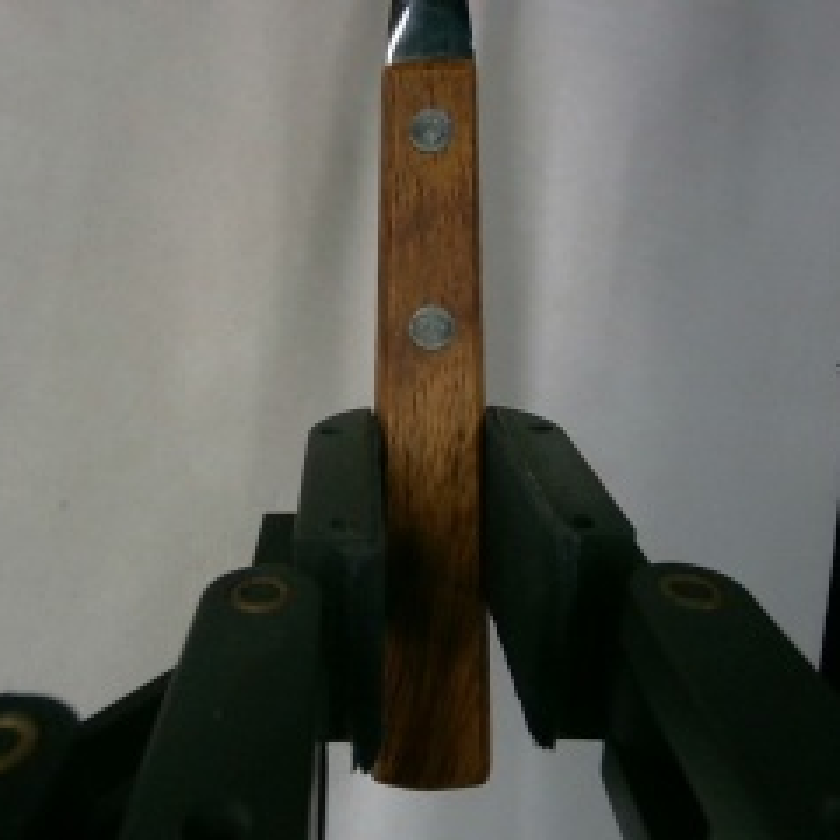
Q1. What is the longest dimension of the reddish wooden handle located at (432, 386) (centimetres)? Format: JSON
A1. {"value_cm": 8.5}

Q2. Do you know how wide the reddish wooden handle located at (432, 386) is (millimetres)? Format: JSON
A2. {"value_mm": 12}

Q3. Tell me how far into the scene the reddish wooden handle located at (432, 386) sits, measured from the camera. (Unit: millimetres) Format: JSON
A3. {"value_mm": 90}

